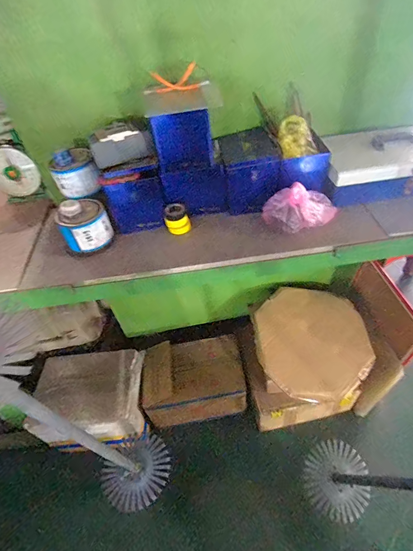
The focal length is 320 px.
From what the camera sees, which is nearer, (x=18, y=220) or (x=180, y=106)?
(x=180, y=106)

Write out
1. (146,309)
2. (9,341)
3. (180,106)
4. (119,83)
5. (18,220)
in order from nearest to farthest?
(180,106), (119,83), (18,220), (9,341), (146,309)

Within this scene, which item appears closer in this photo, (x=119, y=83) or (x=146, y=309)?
(x=119, y=83)

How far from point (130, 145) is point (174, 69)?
21.7cm

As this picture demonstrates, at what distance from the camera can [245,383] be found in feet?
4.343

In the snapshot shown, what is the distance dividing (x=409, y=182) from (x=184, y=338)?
3.290 feet

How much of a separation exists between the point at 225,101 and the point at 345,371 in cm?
93.5

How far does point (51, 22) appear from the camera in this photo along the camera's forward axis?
692mm

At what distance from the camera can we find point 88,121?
2.702 ft

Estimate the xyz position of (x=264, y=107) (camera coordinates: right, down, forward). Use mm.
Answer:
(148, -425, 809)

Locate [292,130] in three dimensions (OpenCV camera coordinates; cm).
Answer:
(21.3, -35.6, 78.2)

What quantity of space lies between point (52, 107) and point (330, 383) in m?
1.139

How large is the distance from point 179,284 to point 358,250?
0.746 m

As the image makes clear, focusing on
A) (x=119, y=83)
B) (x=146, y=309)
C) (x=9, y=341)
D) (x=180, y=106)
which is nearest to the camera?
(x=180, y=106)

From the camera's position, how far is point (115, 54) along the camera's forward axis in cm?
73.4

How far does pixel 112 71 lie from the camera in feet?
2.494

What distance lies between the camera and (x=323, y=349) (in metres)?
1.143

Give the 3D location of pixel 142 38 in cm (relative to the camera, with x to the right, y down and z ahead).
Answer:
(-13.8, -51.8, 71.8)

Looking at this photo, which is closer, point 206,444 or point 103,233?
point 103,233

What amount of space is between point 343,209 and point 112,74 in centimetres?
63.7

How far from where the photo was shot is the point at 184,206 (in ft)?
2.644

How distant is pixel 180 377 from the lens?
4.558 feet

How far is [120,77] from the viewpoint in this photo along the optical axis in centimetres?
76.7
